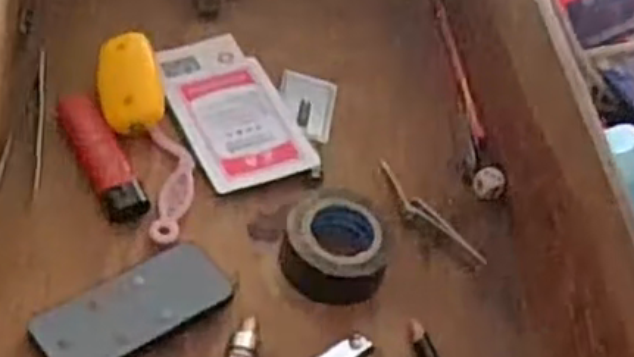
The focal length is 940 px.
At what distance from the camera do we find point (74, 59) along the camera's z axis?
20.35 inches

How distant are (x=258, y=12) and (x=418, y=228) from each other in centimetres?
18.2

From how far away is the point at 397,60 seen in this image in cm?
57.0

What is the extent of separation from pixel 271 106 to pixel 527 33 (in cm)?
14.0

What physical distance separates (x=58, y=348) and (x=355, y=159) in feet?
0.635

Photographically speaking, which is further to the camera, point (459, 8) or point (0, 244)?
point (459, 8)

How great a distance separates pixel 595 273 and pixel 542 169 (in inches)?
2.86

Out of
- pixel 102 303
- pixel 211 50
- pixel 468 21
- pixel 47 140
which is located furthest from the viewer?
pixel 468 21

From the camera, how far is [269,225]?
1.519 feet

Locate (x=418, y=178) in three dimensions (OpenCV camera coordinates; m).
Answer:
(0.055, 0.000, 0.508)

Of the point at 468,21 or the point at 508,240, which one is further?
the point at 468,21

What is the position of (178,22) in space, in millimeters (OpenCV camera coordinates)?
(-82, -92, 553)

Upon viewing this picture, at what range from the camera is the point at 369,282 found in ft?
1.461

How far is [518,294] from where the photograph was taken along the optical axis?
462mm

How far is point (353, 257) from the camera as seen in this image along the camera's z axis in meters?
0.428

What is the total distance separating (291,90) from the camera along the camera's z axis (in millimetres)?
528

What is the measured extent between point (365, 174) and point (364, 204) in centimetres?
5.9

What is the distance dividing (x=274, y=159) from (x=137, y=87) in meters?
0.080

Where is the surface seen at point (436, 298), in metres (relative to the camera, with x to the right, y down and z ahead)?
(0.058, 0.059, 0.458)

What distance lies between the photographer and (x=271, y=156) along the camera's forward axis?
19.02 inches

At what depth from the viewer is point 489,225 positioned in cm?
49.1

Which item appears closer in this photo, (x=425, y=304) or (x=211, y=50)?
(x=425, y=304)

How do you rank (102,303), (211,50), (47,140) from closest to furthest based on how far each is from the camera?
(102,303) → (47,140) → (211,50)
